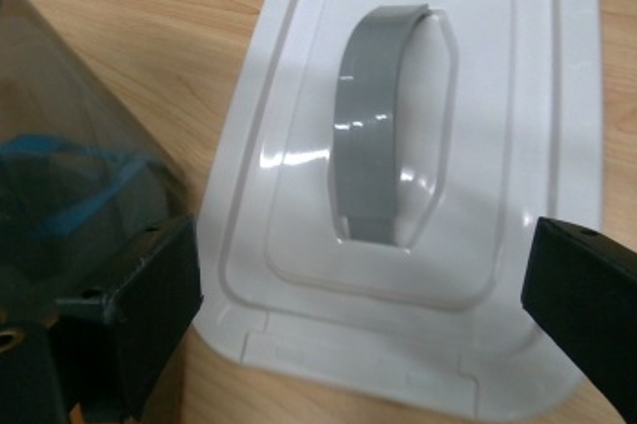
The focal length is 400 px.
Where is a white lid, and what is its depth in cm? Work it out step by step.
Position in the image: (395, 323)
Endpoints: (205, 198), (600, 213)
Apparent size = sqrt((600 - 205)**2 + (213 - 198)**2) = 395 px
Real size ~ 17.5 cm
Depth = focal length * real size / apparent size = 400 * 17.5 / 395 = 17.7 cm
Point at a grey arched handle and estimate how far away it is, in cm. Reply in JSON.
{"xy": [368, 75], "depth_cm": 15.2}
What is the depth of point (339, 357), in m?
0.166
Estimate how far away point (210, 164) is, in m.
0.210
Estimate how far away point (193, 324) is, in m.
0.183
